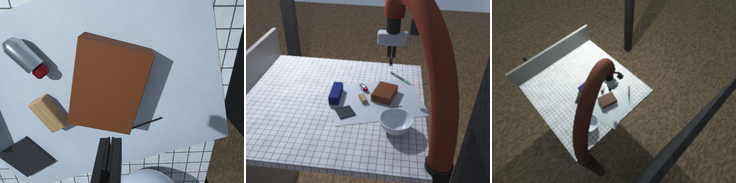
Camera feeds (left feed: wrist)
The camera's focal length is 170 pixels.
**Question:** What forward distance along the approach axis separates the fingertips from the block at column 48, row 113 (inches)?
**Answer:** 5.0

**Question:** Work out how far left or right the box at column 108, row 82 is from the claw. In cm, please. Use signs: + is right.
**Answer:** -1.5

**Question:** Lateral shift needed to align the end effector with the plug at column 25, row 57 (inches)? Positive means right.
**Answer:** -4.4

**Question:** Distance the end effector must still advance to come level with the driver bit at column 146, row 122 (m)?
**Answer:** 0.145

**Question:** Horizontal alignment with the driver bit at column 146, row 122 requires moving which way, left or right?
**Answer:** right

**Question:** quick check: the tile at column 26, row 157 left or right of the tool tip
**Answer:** left

